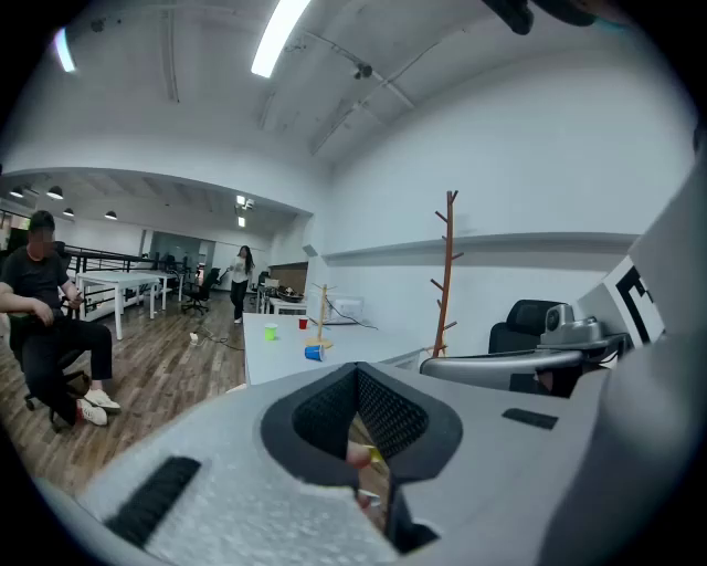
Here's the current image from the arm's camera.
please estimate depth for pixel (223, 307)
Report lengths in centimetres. 381.2cm
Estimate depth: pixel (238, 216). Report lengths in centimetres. 445.3cm
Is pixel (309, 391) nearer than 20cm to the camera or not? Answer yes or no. yes
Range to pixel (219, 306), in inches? 149.0in
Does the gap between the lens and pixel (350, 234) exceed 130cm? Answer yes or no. yes
